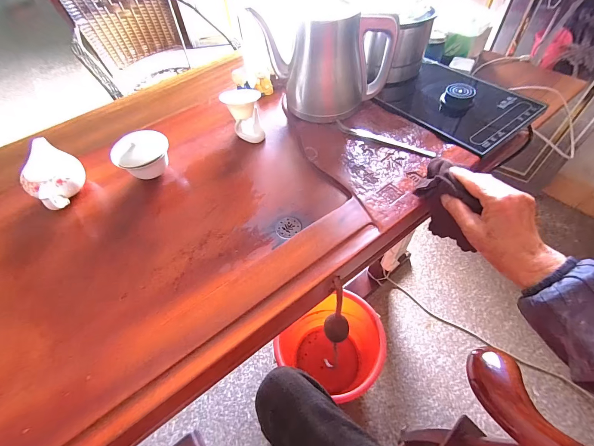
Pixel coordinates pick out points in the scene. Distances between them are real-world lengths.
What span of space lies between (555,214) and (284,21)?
1.69 m

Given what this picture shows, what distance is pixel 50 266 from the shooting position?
0.40m

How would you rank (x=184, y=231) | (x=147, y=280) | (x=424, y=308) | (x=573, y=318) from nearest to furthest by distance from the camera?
(x=573, y=318) → (x=147, y=280) → (x=184, y=231) → (x=424, y=308)

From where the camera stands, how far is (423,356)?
1.01 m

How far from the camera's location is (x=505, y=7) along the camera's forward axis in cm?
106.0

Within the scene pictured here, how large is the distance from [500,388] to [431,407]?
691 millimetres

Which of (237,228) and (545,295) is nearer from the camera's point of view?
(545,295)

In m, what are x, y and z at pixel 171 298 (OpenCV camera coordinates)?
(-0.153, 0.092, 0.356)

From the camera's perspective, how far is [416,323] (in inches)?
42.91

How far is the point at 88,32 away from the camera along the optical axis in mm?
1100

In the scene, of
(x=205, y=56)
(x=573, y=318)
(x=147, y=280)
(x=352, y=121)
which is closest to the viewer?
(x=573, y=318)

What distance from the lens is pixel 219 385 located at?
3.291 ft

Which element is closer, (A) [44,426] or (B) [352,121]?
(A) [44,426]

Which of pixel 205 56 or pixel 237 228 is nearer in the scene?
pixel 237 228

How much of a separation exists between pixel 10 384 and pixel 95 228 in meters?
0.21

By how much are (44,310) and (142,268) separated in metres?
0.12

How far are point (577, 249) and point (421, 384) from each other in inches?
41.19

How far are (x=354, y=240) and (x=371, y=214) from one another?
46 millimetres

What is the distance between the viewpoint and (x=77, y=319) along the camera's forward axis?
351mm

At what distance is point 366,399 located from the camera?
94.8cm

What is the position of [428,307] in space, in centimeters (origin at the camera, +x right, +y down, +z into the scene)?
(50.2, 32.1, 111.9)

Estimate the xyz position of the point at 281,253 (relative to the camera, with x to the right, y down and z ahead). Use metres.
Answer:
(-0.020, 0.039, 0.376)

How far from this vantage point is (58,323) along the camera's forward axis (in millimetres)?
352
